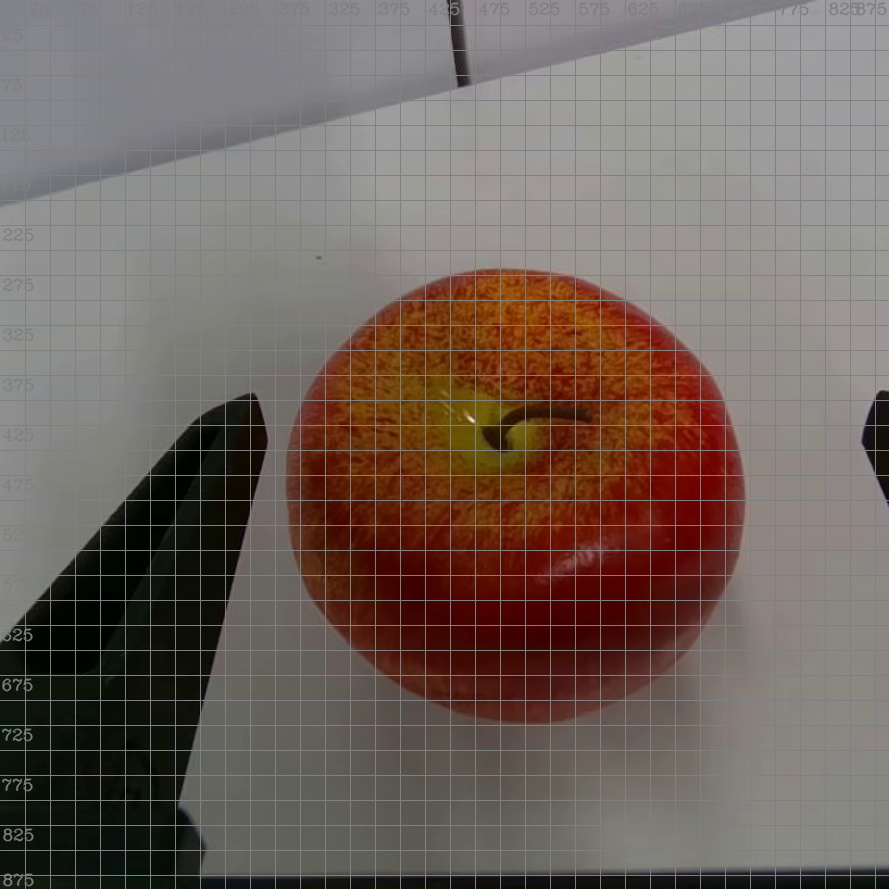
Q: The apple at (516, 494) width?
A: 3.0 in
